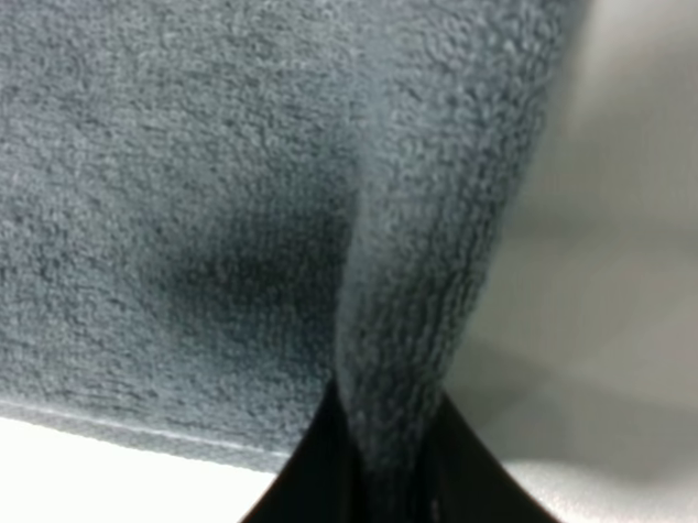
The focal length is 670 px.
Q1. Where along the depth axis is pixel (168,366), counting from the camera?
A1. 4.8 inches

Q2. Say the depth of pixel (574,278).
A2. 4.0 inches

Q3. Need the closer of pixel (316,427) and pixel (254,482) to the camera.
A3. Pixel (316,427)

